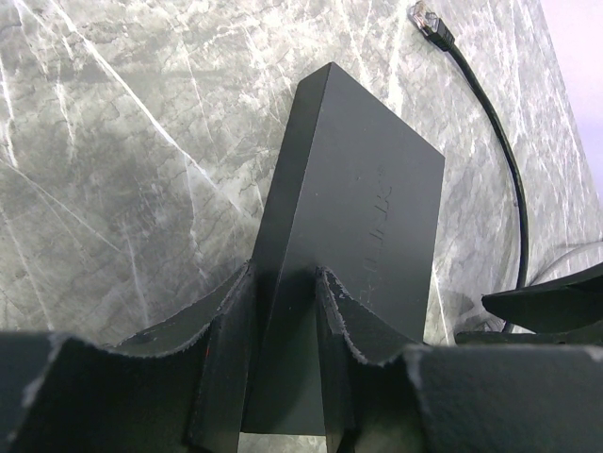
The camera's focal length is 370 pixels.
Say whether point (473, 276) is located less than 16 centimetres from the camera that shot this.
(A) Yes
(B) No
B
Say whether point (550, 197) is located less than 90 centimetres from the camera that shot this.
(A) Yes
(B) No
A
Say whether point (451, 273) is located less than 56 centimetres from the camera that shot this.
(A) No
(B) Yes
B
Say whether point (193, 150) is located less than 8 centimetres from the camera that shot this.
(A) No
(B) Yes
A
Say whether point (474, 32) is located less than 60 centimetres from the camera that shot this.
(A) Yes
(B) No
A
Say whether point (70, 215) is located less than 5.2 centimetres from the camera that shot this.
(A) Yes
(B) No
B
